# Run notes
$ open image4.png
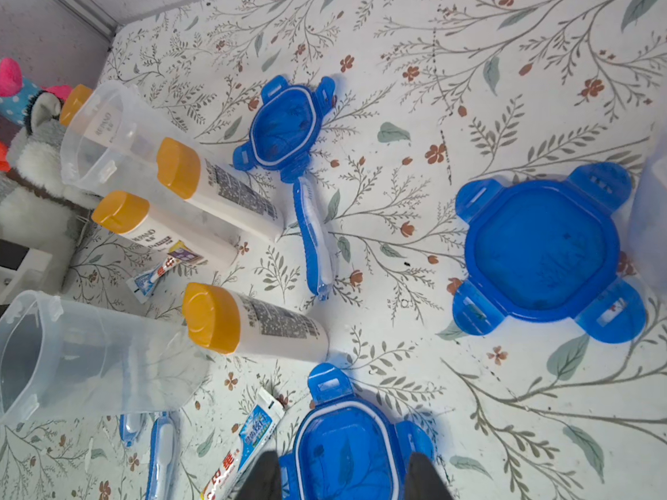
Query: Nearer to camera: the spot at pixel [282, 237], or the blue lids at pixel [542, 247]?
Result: blue lids at pixel [542, 247]
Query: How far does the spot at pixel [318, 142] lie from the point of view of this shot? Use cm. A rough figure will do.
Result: 37
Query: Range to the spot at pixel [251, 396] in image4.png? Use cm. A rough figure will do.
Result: 33
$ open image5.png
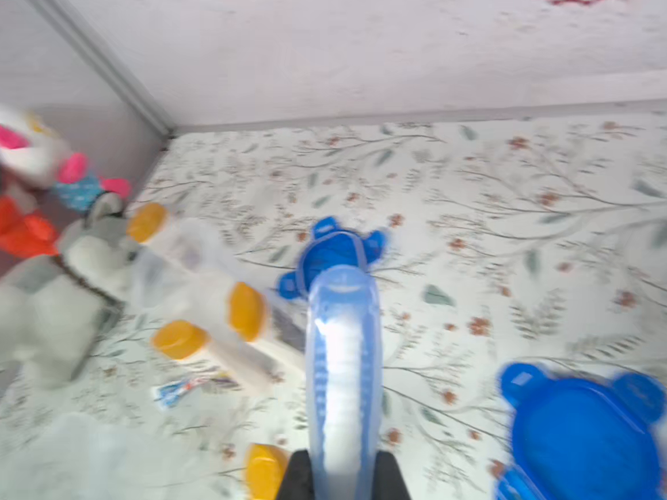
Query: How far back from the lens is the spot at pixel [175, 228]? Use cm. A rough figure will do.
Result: 34
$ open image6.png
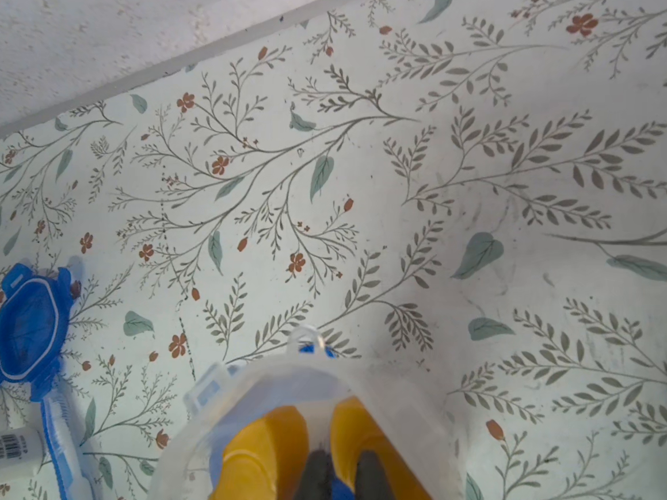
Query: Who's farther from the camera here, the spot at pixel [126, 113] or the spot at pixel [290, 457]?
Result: spot at pixel [126, 113]
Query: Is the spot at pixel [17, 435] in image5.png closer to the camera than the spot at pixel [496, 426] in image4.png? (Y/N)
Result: N.
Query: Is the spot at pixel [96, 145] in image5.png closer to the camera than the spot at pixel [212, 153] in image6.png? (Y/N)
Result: N.
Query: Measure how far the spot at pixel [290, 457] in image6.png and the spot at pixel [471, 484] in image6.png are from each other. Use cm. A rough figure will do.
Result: 13
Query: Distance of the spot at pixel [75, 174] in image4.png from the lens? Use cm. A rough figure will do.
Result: 30
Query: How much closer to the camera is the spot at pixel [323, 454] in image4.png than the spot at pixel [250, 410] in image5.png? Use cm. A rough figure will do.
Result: 10
